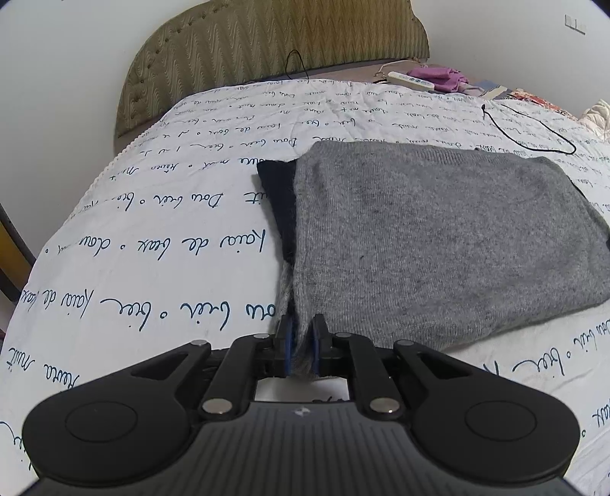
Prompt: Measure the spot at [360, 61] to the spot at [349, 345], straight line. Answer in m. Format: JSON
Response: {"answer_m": 1.498}

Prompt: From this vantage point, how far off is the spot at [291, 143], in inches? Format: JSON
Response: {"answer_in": 14.2}

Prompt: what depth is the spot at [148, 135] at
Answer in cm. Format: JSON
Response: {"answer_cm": 42.4}

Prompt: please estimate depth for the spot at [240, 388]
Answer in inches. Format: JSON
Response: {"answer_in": 2.6}

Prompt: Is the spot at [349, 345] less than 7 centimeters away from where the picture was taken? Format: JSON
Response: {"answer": false}

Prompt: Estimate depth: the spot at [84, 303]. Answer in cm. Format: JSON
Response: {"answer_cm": 17.9}

